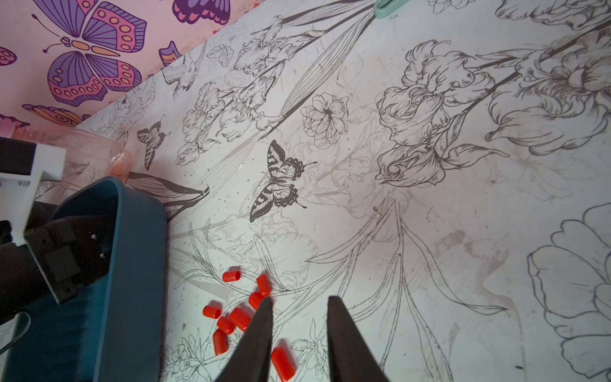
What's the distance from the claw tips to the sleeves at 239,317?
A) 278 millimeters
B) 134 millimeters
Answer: B)
